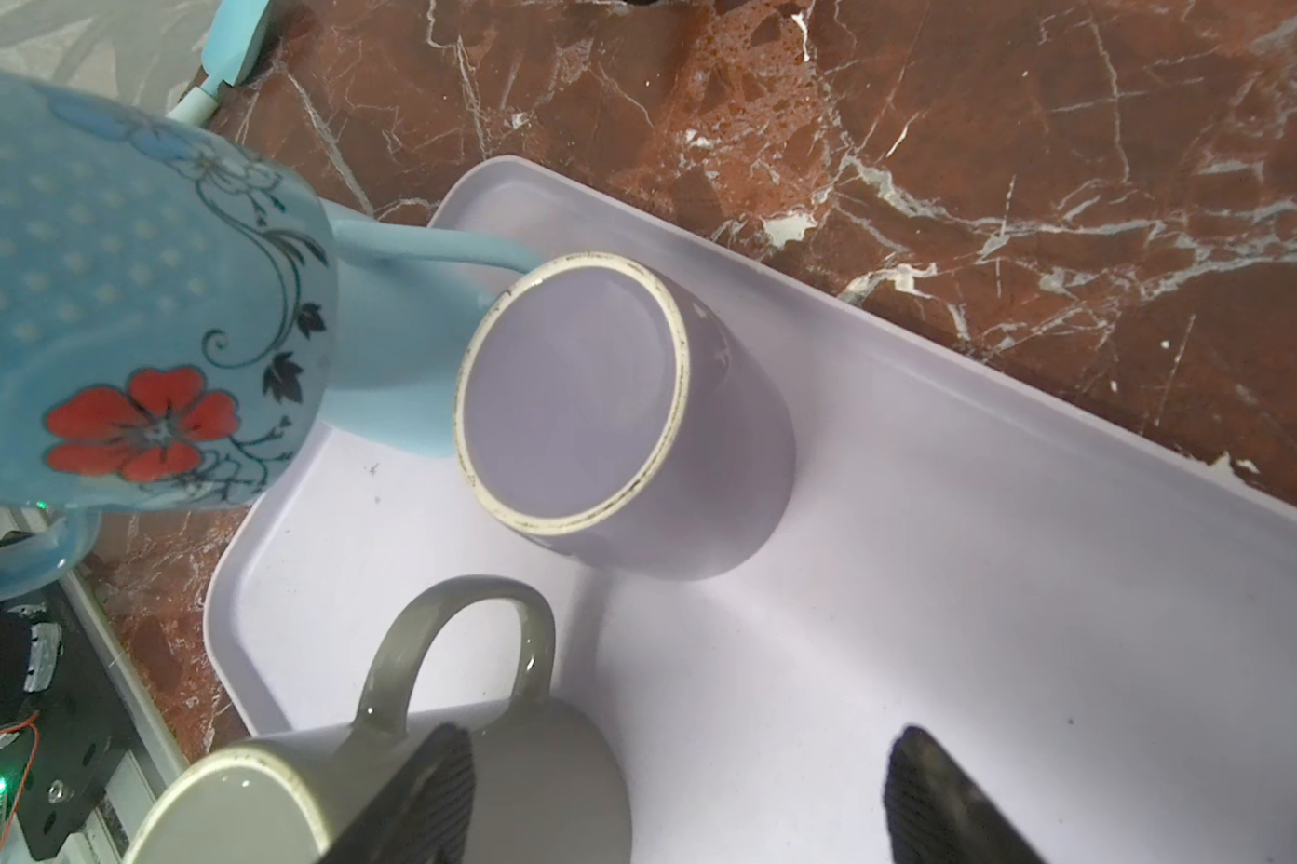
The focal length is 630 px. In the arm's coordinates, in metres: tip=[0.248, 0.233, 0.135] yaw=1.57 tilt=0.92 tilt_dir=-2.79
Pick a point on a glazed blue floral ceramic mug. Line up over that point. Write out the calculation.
Glazed blue floral ceramic mug: at (42, 295)
Where the gripper would land: (824, 701)
Offset right in the image ≈ -0.100 m
Offset up in the image ≈ 0.072 m
Image right, in the arm's axes = (cos(yaw), sin(yaw)) = (cos(1.57), sin(1.57)) = (0.001, 1.000)
Image up, in the arm's axes = (-sin(yaw), cos(yaw)) = (-1.000, 0.001)
Move = offset right × image right + offset up × image up = -0.100 × (0.001, 1.000) + 0.072 × (-1.000, 0.001) = (-0.072, -0.100) m
Goal = tip + move = (0.248, 0.233) + (-0.072, -0.100) = (0.176, 0.133) m
Length of the move = √((-0.072)² + (-0.100)²) = 0.123 m
Lined up before the move (within 0.02 m)? 0.123 ≥ 0.02, so no
